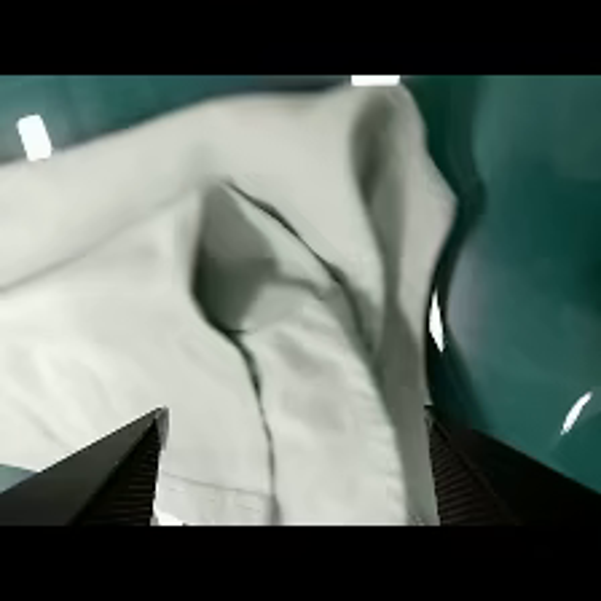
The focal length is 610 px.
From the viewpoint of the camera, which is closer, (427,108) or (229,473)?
(427,108)

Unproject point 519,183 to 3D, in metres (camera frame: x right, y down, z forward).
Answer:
(0.087, -0.050, 0.206)

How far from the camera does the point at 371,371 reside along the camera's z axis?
10.08 inches

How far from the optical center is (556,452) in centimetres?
23.7

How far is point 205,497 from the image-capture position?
0.335m

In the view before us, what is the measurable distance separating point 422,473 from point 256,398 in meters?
0.082

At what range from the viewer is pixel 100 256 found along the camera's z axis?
316mm

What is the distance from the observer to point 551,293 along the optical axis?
0.215 m

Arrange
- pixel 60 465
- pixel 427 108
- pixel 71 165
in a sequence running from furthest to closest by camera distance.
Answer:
1. pixel 71 165
2. pixel 427 108
3. pixel 60 465

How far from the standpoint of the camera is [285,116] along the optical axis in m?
0.234

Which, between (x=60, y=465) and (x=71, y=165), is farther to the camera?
(x=71, y=165)

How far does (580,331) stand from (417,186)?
0.250 feet

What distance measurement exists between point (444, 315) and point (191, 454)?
0.159 metres

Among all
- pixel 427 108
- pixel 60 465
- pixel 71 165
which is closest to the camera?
pixel 60 465

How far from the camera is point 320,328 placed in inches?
10.21

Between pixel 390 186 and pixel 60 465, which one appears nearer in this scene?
pixel 60 465

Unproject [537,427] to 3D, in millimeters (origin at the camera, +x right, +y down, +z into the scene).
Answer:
(106, 36, 237)

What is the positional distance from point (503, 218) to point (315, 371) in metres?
0.099

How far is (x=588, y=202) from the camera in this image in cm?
19.8

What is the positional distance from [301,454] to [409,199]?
12.8cm

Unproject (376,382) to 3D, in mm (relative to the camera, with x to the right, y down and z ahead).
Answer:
(49, 20, 257)

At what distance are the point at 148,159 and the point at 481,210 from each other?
147mm

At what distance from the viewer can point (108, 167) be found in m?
0.296
